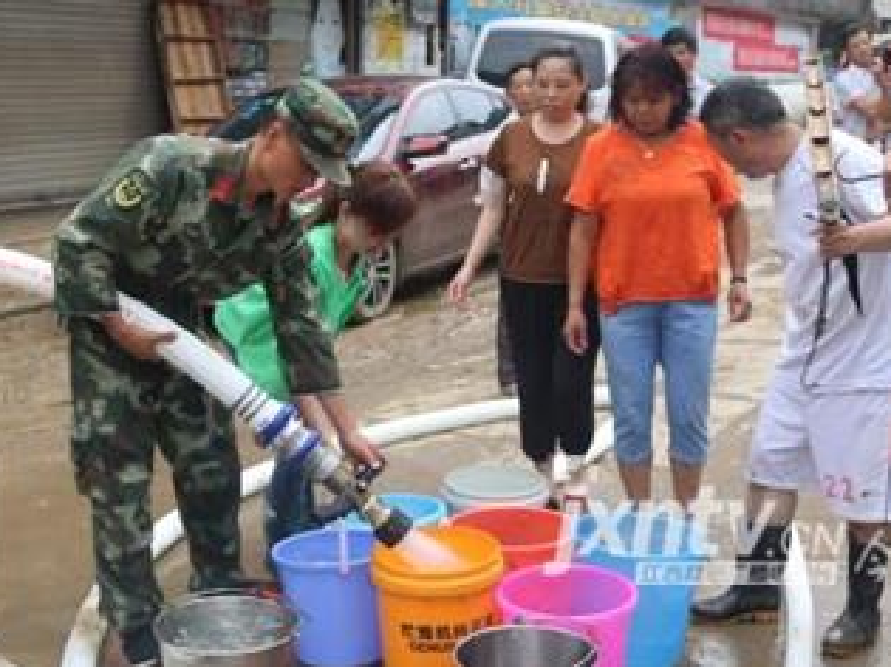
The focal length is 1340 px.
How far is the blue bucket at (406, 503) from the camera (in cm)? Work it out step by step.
Edges: (347, 513), (448, 516)
Physical size ≈ 31.4 cm
Apparent size = √((448 - 347)² + (516 - 513)²) = 101 px
Depth = focal length × physical size / apparent size = 1340 × 31.4 / 101 = 416.6 cm
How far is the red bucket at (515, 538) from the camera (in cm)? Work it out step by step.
Edges: (448, 520), (564, 520)
Physical size ≈ 34.6 cm
Apparent size = 564 - 448 = 116 px
Depth = focal length × physical size / apparent size = 1340 × 34.6 / 116 = 399.7 cm
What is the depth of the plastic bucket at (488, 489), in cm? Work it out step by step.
Edges: (440, 491), (548, 483)
Physical size ≈ 36.9 cm
Apparent size = √((548 - 440)² + (491 - 483)²) = 108 px
Depth = focal length × physical size / apparent size = 1340 × 36.9 / 108 = 457.8 cm
